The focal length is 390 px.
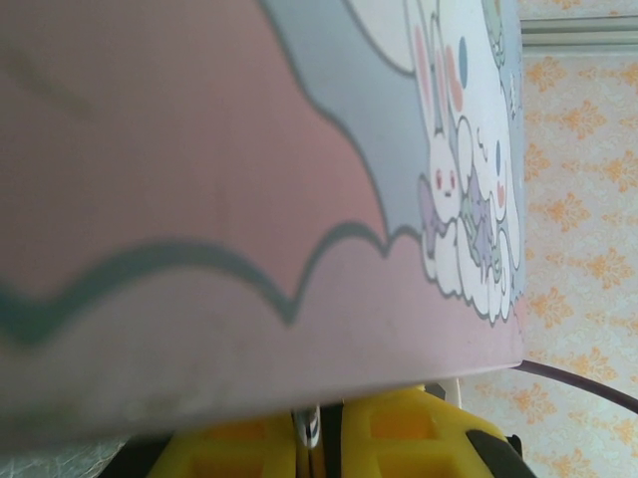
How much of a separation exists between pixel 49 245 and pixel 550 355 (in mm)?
661

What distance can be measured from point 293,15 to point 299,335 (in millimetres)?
40

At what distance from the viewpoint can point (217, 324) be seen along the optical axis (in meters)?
0.042

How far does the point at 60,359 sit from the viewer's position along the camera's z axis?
1.37 inches

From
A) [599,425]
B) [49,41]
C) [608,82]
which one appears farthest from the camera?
[608,82]

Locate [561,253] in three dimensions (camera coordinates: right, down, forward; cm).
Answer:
(36.3, 2.0, 57.1)

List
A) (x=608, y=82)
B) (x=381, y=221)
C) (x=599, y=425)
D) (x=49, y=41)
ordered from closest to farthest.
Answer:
1. (x=49, y=41)
2. (x=381, y=221)
3. (x=599, y=425)
4. (x=608, y=82)

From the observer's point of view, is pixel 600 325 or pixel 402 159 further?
pixel 600 325

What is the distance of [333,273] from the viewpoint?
5.4 cm

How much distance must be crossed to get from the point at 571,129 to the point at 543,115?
0.046m

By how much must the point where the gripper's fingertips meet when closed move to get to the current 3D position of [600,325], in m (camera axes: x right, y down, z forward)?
(0.400, 0.085, 0.450)

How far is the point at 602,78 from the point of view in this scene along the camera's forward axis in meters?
0.578

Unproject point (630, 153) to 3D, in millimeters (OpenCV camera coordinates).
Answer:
(452, -123, 555)

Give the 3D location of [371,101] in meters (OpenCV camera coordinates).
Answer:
(0.009, -0.021, 0.060)

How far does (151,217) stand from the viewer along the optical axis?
3.8 cm

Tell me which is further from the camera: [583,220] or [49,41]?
[583,220]

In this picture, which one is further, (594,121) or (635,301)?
(594,121)

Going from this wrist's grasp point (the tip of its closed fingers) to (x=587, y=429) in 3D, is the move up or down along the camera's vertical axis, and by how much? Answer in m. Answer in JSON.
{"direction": "down", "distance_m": 0.227}

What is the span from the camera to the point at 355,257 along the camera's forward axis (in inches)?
2.29

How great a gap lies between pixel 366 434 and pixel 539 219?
623mm

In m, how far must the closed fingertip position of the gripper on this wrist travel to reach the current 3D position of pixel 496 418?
0.596

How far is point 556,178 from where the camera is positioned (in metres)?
0.585

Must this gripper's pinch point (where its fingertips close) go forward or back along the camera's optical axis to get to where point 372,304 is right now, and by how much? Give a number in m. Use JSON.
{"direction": "back", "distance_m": 0.033}

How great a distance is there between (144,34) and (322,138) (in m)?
0.024

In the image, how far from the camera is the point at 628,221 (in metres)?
0.546

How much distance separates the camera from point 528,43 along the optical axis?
604mm
